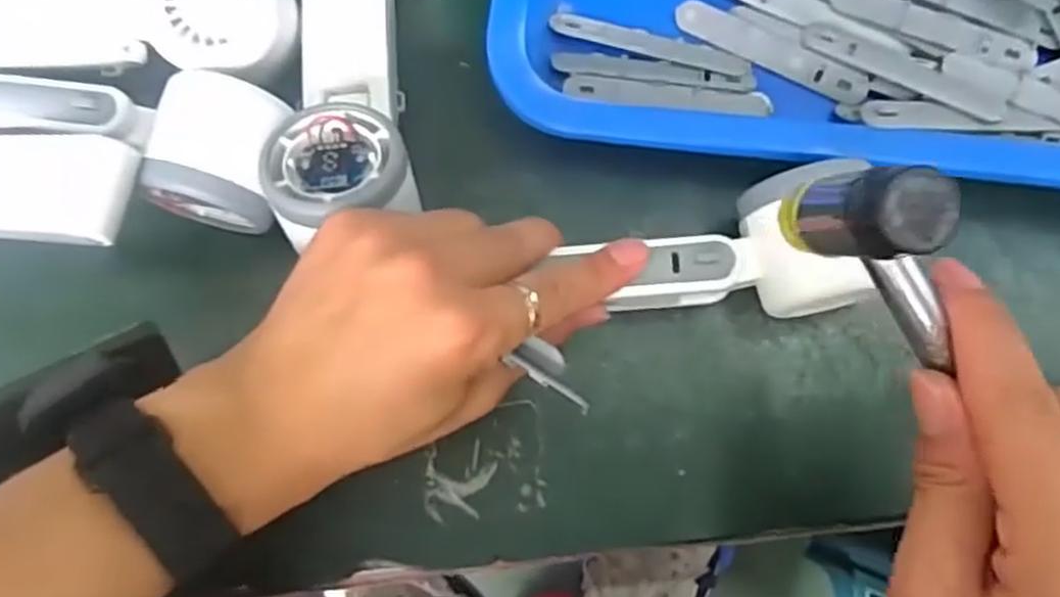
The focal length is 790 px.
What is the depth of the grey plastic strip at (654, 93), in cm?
36.6
